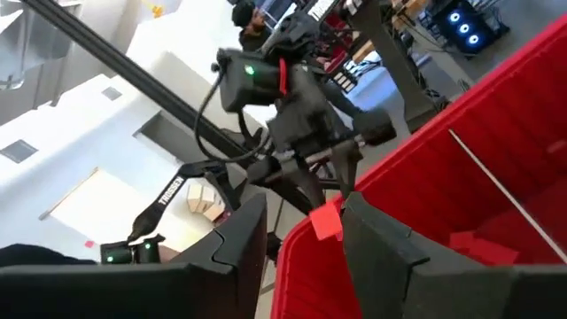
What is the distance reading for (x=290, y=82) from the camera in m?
0.359

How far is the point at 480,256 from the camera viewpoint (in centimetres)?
42.0

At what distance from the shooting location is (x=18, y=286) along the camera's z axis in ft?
0.113

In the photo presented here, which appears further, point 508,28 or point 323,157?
point 508,28

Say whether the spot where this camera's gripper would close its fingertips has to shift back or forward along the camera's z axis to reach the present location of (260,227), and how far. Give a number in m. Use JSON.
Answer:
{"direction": "back", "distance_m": 0.025}

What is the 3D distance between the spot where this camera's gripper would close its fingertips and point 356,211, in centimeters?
2.4

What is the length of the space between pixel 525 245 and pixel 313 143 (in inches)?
13.72

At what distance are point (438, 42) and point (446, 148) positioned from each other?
7.611 feet

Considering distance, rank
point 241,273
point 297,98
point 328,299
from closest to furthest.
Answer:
point 241,273
point 297,98
point 328,299

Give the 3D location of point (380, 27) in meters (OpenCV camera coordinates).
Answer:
(0.184, -0.247, 0.536)

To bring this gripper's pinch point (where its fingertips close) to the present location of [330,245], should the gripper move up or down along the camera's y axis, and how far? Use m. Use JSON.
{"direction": "down", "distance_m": 0.140}

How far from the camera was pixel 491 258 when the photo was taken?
408mm

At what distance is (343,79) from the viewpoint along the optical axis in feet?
7.555

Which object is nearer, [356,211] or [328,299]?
[356,211]

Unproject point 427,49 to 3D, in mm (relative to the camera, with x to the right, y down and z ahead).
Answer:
(1128, -853, 2221)

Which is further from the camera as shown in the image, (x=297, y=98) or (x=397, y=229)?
(x=297, y=98)

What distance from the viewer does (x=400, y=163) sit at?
42.7cm

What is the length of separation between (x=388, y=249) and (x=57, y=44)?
3529 mm

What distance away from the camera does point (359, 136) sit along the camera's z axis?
33.8cm

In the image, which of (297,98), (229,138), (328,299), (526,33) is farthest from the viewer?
(526,33)

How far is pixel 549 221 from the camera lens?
1.304ft

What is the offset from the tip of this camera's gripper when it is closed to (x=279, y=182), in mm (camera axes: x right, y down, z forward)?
(-14, 13, 281)

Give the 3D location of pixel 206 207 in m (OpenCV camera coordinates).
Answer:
(-1.156, 0.747, 4.424)

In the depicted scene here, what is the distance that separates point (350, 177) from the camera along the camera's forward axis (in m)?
0.336

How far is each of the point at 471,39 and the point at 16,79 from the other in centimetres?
375.6

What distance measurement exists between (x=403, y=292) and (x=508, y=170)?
0.464 m

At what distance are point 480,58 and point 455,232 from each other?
222.1 centimetres
